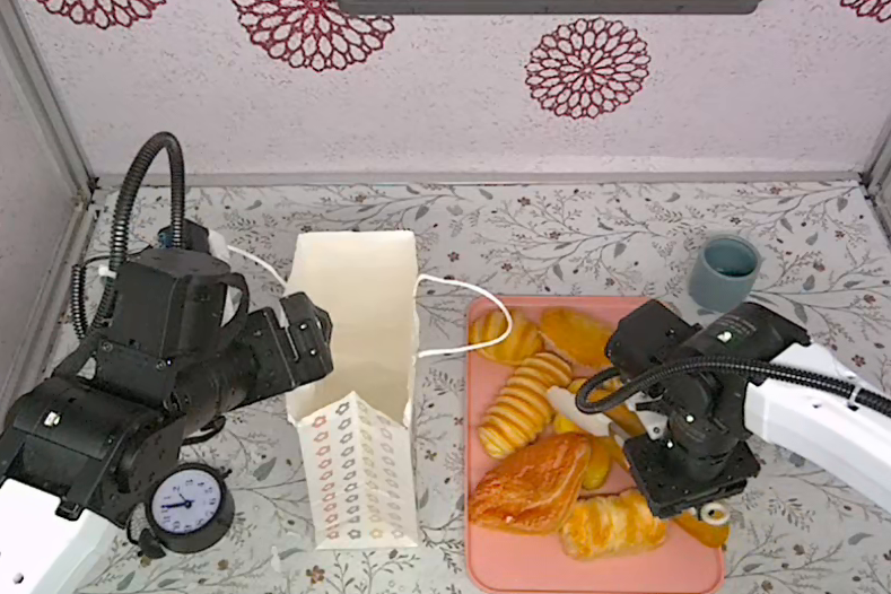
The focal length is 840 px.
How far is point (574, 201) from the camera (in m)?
1.22
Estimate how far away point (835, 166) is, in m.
1.28
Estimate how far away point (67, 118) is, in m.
1.19
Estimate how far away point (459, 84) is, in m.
1.17
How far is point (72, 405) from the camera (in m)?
0.47
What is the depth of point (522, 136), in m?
1.24
